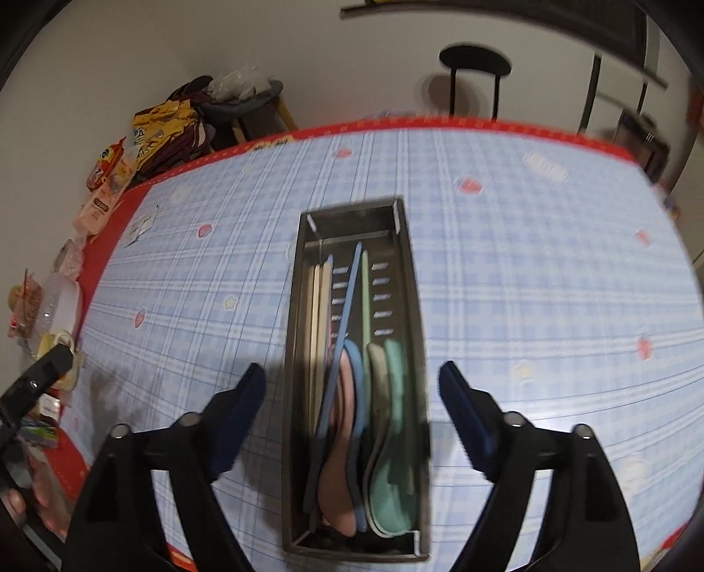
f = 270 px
Q: how far between the spot at (273,100) and the spot at (243,271)
Answer in centimetres. Format: JSON
A: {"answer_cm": 99.0}
Q: Range to the spot at (438,421)? Answer in centimetres. Format: JSON
A: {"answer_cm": 17.7}
Q: What distance separates the spot at (190,163) from the camera? Answer in centimetres. Format: JSON
A: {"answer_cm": 48.2}
Q: As seen in the photo, which lies farther from the camera: the spot at (157,220) or the spot at (397,75)? Format: JSON
A: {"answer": "spot at (397,75)"}
Q: Tell me the distance from the camera to the spot at (243,271). Answer in centimetres. Format: JSON
A: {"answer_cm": 28.5}
Q: camera to the spot at (273,100) distance pls
Answer in centimetres. Format: JSON
A: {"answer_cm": 87.7}
Q: 44 cm: is the spot at (560,244) farther than that from the camera? Format: JSON
A: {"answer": false}
